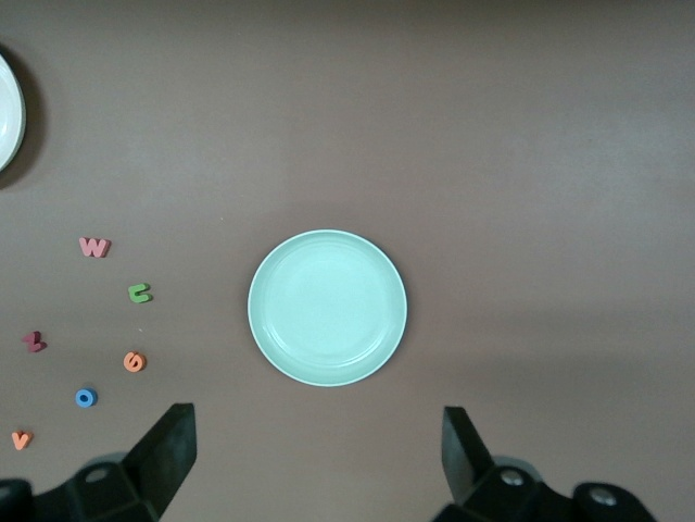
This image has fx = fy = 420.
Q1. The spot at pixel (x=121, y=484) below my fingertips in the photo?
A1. Yes.

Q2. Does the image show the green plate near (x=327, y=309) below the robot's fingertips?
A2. No.

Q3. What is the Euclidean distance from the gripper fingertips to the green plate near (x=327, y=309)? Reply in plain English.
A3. The green plate near (x=327, y=309) is located 38.0 cm from the end effector's fingertips.

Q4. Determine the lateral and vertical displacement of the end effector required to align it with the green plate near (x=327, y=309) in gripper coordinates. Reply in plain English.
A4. To center the green plate near (x=327, y=309) on the tool axis, the gripper moves 1.5 cm to the left and 4.4 cm down.

